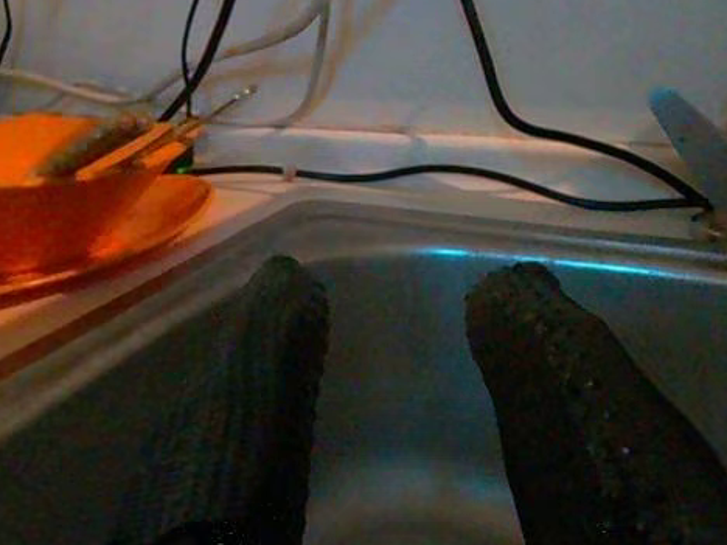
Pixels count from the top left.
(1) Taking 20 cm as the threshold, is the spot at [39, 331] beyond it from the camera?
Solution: yep
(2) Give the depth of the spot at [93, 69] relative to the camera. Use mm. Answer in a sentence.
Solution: The distance between the lens and the spot at [93, 69] is 514 mm.
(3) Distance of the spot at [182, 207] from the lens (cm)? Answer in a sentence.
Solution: The camera sees the spot at [182, 207] at a depth of 37.2 cm.
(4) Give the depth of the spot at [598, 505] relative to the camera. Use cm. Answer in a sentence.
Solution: In camera coordinates, the spot at [598, 505] has a depth of 6.2 cm.
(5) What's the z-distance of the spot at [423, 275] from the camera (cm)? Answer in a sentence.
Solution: The range from the camera to the spot at [423, 275] is 34.0 cm.
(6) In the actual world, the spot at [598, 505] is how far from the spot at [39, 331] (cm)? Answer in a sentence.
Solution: The vector from the spot at [598, 505] to the spot at [39, 331] has a length of 25.7 cm.
